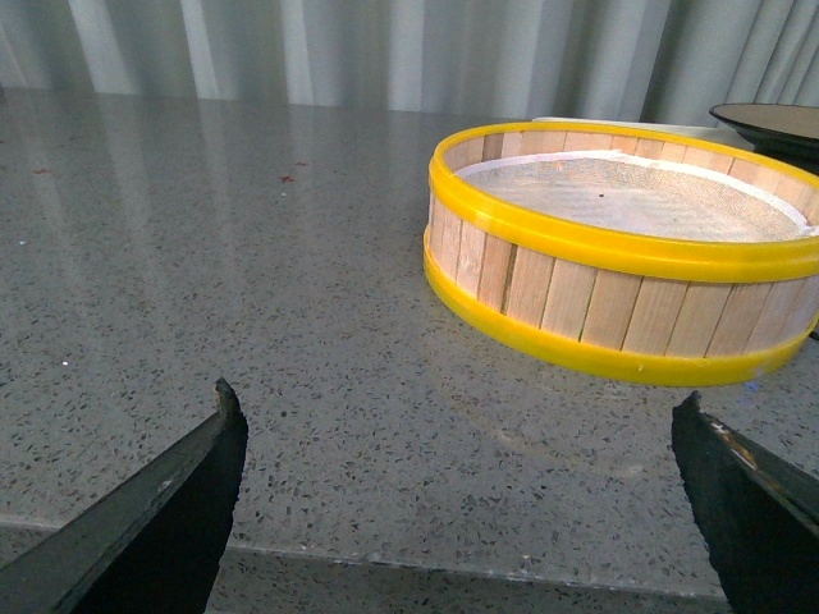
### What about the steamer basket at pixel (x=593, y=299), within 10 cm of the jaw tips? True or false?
false

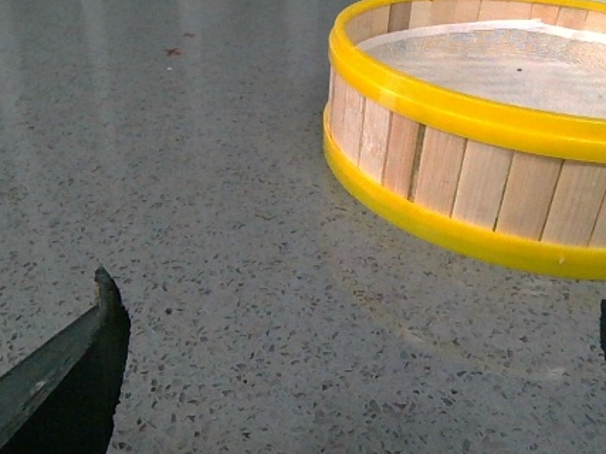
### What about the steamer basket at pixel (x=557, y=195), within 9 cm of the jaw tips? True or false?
false

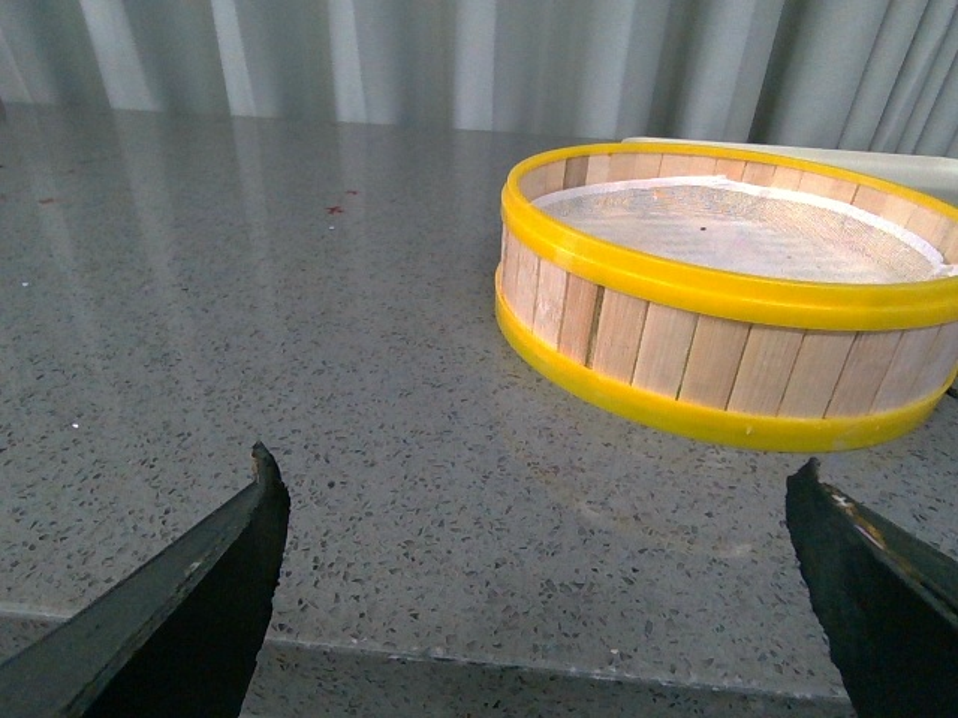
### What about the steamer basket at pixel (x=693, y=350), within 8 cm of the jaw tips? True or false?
false

